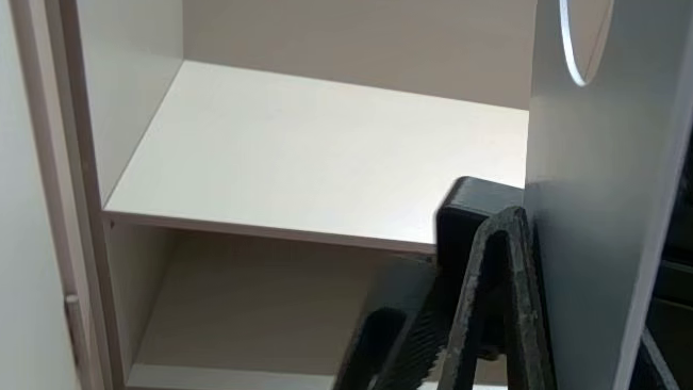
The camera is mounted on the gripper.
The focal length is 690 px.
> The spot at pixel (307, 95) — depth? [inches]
51 inches
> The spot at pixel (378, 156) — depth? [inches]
47 inches
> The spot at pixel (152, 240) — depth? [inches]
47 inches
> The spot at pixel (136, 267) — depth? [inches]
44 inches
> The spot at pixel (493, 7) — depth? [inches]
51 inches
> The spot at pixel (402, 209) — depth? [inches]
42 inches
